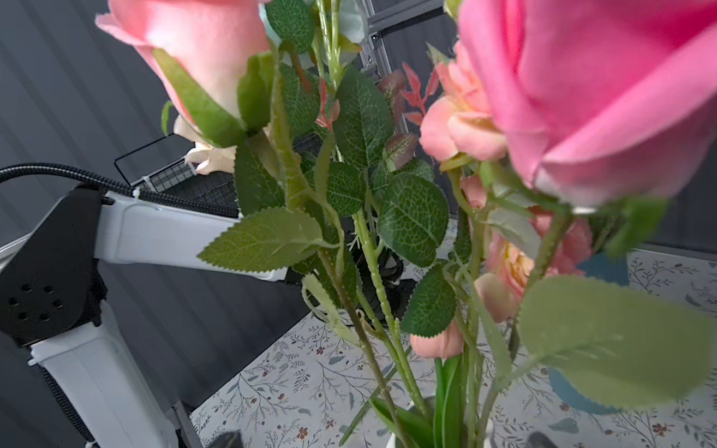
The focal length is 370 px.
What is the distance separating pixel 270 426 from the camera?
0.602 m

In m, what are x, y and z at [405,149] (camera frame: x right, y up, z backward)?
(0.027, 0.039, -0.207)

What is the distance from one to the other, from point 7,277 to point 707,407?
2.258 feet

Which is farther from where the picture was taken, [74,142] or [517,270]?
[74,142]

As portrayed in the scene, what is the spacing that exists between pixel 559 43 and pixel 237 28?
0.331 feet

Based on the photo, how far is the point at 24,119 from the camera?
591mm

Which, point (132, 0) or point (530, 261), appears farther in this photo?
point (530, 261)

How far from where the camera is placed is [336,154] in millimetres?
246

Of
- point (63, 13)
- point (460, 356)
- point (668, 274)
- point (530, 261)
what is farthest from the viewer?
point (63, 13)

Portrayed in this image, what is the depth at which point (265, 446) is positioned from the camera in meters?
0.572

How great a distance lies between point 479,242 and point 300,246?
8.4 cm

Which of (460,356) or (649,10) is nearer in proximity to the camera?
(649,10)

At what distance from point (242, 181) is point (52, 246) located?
25.5 centimetres

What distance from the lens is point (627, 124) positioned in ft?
0.196

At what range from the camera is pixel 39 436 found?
0.632 meters

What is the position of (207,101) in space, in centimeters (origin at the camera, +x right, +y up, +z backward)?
(-5.0, 3.8, -13.0)

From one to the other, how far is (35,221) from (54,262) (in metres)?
0.390

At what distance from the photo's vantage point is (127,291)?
68.7 cm

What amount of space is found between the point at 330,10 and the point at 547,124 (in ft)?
0.640

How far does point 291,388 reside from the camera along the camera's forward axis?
0.657 metres

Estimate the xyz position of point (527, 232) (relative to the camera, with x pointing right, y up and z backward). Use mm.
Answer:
(64, -3, -135)

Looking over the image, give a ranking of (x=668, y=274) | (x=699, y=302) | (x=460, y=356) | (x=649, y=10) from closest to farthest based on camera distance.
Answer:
1. (x=649, y=10)
2. (x=460, y=356)
3. (x=699, y=302)
4. (x=668, y=274)

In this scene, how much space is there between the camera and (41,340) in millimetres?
323
